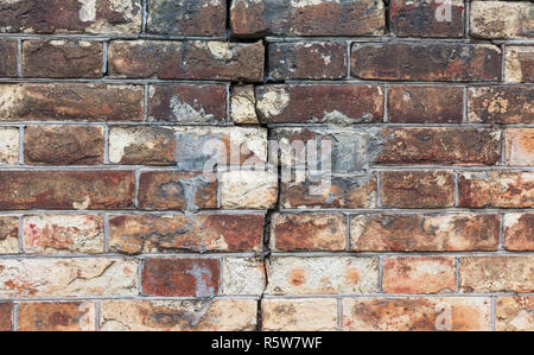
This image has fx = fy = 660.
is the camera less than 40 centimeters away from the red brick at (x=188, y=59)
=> nope
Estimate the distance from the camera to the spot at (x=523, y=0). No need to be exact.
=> 94 centimeters
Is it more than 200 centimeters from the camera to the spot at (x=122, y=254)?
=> nope
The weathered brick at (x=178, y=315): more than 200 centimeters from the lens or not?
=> nope
